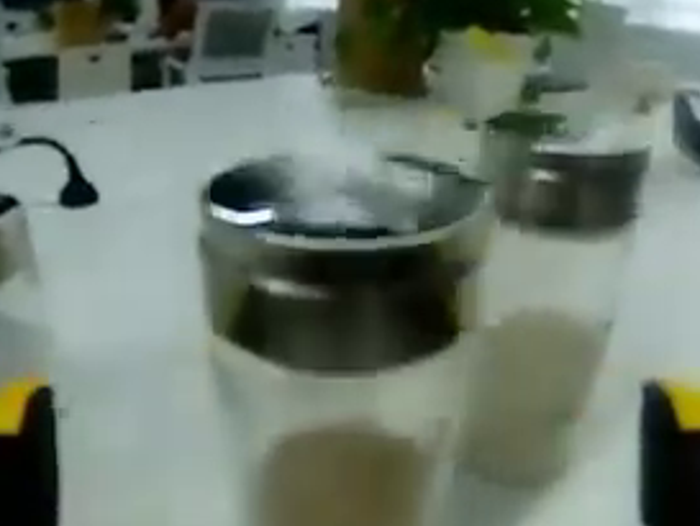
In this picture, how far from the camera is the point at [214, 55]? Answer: 93.9 inches.
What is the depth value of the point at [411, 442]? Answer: 3.7 inches.
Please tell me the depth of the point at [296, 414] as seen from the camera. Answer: 3.4 inches.
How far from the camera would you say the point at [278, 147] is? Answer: 23.6 inches.
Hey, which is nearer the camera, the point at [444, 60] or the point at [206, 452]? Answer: The point at [206, 452].
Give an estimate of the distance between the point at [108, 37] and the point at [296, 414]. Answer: 116.6 inches.
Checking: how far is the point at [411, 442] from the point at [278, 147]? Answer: 21.3 inches.
